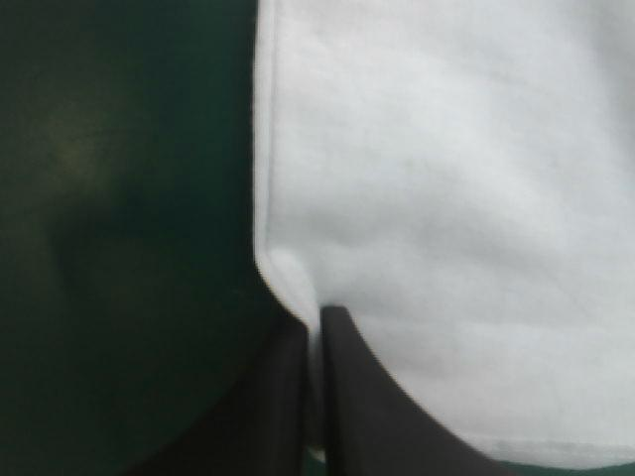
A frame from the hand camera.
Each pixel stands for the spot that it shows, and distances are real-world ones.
**From point column 436, row 66, how far is point column 437, row 344?**
6.6 centimetres

**What's the z-distance of point column 594, row 445 from the camera?**
12.6 centimetres

**Point column 436, row 66 is how far from the camera?**
11.0 centimetres

**What's the distance to point column 437, row 344 from the camera position?**
12.1 centimetres

**how far away is point column 497, row 32 from the camera in this shot**
10.8 centimetres

**what depth is point column 284, row 331 at**
10.1 centimetres

**Is point column 384, row 145 less than 30 centimetres away from where the picture was taken? Return a boolean.**
true

**Is point column 164, row 418 less than 5 centimetres out from the lens? Return a boolean.**
false

